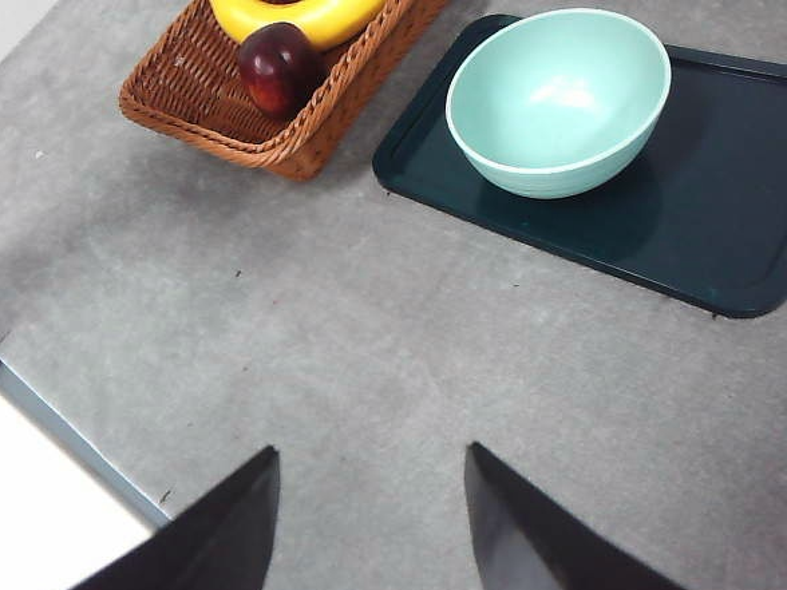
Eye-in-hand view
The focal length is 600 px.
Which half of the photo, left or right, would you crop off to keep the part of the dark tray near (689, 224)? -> left
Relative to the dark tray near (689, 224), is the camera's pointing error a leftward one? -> yes
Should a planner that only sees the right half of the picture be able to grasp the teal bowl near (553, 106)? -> yes
